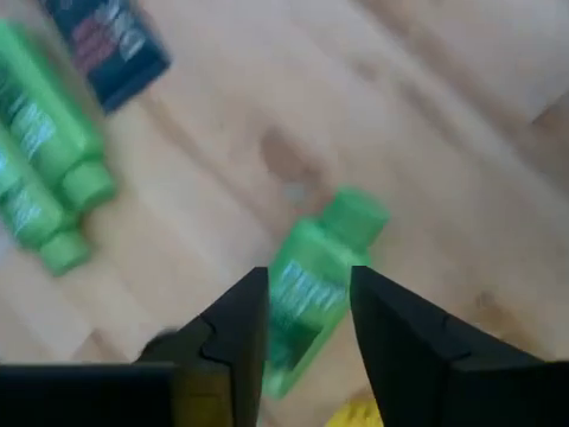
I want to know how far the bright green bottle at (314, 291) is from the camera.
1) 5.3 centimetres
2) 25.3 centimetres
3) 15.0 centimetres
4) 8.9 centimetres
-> 3
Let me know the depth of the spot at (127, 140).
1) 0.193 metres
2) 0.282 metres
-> 1
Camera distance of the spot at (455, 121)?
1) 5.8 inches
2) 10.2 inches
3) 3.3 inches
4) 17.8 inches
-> 1
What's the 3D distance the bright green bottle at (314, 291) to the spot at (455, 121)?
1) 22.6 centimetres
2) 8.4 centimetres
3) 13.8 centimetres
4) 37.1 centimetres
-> 2
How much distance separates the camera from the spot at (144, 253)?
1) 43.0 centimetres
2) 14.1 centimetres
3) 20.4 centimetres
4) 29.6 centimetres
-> 3
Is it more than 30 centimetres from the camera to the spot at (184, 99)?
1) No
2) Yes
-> 1
